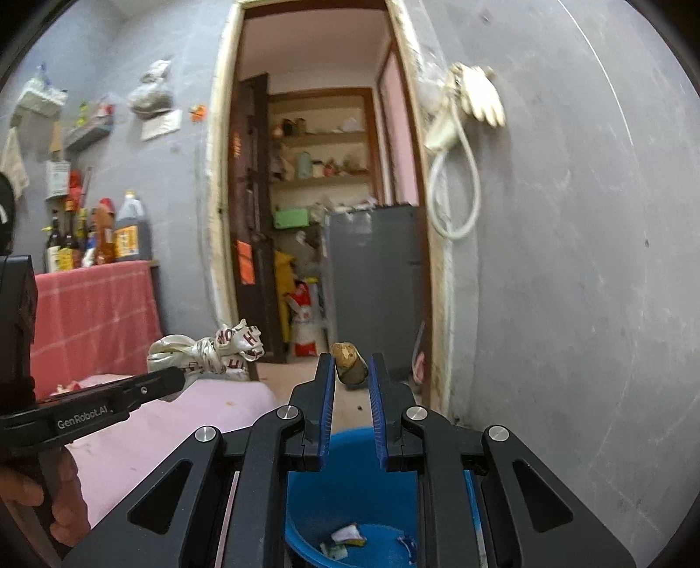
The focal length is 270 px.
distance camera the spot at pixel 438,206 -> 78.9cm
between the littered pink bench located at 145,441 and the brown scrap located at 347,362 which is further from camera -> The littered pink bench
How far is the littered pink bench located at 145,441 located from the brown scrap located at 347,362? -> 30.9cm
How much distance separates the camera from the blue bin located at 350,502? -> 39.0cm
